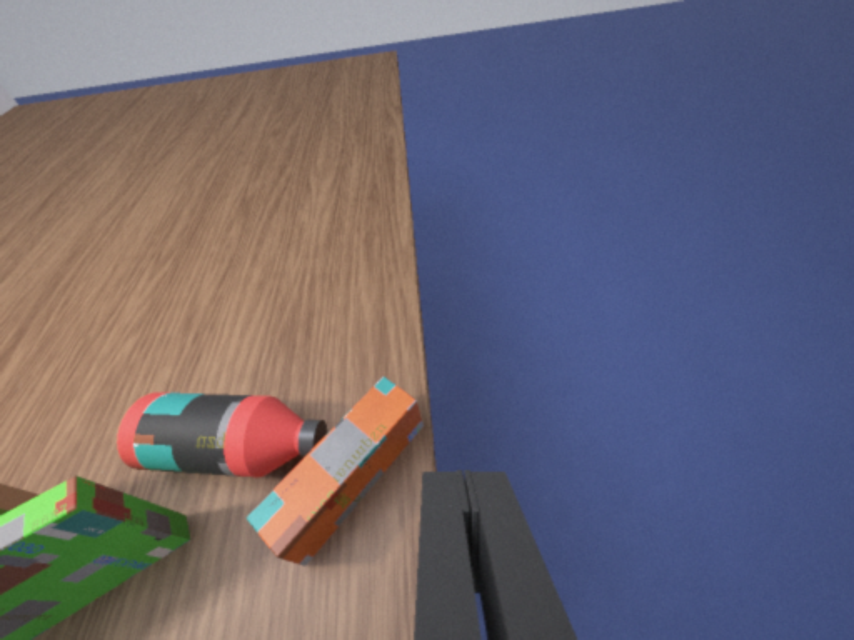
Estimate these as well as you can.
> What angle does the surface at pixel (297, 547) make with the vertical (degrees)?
1
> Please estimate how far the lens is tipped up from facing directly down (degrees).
39
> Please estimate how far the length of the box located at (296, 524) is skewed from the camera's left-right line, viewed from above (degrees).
50
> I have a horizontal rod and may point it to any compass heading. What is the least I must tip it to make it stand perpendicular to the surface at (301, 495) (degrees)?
90
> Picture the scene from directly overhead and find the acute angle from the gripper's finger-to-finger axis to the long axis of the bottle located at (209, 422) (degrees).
5
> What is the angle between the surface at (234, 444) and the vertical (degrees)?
57
